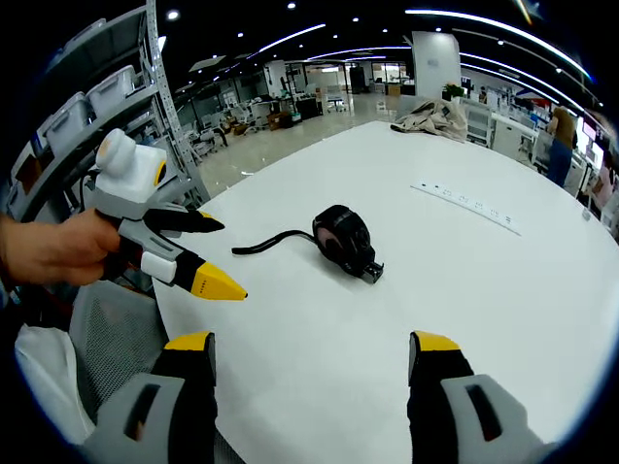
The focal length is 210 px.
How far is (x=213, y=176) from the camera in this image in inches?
114.34

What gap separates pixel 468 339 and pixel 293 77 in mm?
6658

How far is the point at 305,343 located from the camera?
0.23m

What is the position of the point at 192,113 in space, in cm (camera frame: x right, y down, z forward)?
(-347.3, -356.5, 465.8)

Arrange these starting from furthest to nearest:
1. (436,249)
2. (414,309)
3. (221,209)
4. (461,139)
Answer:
1. (461,139)
2. (221,209)
3. (436,249)
4. (414,309)

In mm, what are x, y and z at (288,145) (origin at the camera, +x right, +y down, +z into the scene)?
(-361, -1456, 3221)

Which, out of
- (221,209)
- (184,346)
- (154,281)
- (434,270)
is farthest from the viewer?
(221,209)

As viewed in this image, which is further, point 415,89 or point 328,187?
point 415,89

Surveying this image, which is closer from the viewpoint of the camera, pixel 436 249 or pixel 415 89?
pixel 436 249

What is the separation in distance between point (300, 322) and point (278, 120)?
4.83 meters

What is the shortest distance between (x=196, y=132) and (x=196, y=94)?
161.7 centimetres

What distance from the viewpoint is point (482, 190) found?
386mm

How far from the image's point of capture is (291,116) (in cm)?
418.6

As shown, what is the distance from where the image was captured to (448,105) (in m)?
0.77

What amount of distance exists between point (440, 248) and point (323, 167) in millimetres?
401

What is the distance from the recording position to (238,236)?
1.343 feet

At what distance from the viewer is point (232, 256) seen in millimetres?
368

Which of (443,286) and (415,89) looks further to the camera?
(415,89)

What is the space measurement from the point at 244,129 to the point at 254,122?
0.30 metres

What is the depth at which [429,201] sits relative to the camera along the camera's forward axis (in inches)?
15.19

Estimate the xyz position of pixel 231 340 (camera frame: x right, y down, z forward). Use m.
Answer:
(-0.108, 0.149, 0.242)

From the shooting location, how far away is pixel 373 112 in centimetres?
437.8

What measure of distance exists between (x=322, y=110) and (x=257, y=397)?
18.795ft
